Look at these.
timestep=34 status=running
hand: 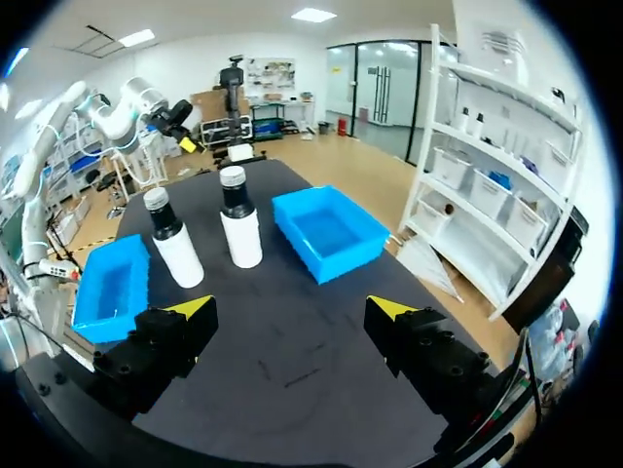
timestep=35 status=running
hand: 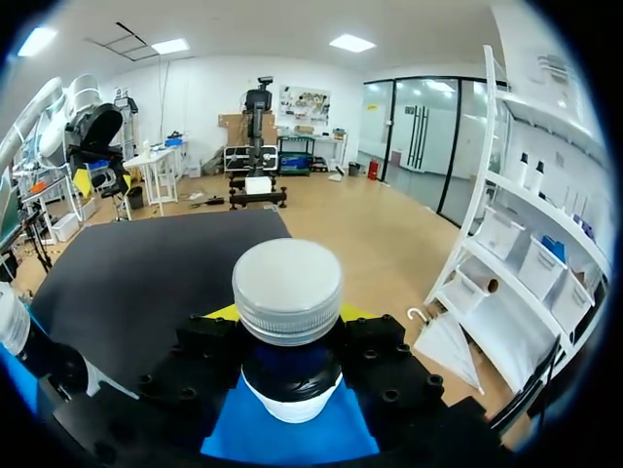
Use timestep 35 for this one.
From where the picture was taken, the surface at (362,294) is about 53.3 in away.
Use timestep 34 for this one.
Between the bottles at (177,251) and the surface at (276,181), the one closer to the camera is the bottles at (177,251).
